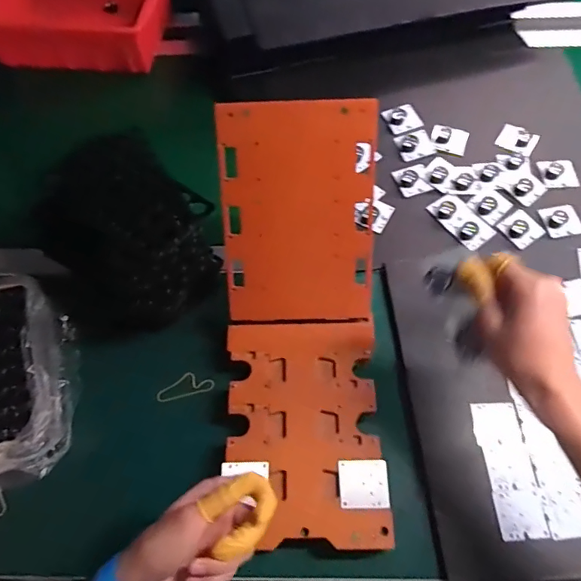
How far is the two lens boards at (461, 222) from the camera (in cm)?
64.4
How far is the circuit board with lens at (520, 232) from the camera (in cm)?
64.1
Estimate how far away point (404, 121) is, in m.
0.707
